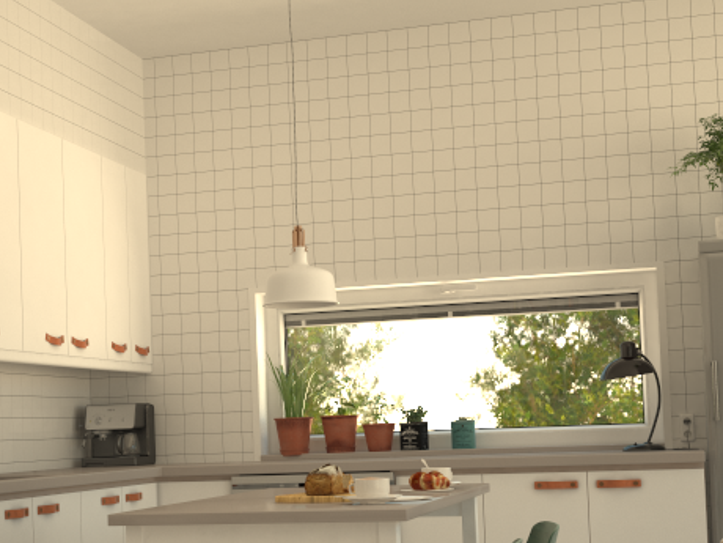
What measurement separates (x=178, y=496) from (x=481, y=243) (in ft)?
5.81

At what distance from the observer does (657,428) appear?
20.4 ft

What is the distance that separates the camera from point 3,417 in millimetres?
5843

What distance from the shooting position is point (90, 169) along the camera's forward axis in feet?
20.0

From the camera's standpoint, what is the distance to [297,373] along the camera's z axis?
667 centimetres

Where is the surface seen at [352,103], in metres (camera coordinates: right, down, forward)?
(-0.04, -0.78, 6.56)

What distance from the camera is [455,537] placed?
5.68 meters

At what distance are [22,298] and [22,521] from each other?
39.1 inches

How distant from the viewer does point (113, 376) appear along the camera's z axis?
6.70m

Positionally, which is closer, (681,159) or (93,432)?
(681,159)

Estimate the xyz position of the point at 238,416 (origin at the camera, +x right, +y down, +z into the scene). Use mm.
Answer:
(-583, 683, 6533)

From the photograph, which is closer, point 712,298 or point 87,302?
point 712,298

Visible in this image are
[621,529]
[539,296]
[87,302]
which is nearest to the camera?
[621,529]

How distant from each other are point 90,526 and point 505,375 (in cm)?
212

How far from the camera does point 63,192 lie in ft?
19.1

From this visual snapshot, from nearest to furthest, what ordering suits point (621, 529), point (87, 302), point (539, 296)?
point (621, 529)
point (87, 302)
point (539, 296)

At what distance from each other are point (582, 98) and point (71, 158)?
226cm

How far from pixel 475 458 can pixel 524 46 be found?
1927 millimetres

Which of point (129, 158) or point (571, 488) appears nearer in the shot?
point (571, 488)

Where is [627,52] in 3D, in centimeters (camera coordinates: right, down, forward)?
(116, -95, 629)

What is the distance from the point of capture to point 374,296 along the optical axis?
6585 mm

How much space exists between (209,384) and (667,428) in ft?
6.91

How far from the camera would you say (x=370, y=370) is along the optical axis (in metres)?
6.59
